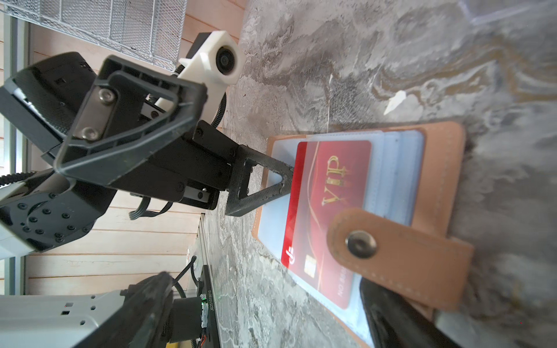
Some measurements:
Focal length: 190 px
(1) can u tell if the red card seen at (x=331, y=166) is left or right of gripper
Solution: Right
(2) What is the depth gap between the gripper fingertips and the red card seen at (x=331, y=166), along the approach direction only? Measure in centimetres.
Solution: About 4.6 centimetres
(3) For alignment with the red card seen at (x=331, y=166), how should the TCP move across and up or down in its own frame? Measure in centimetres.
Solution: 3.9 centimetres to the right, 3.7 centimetres up
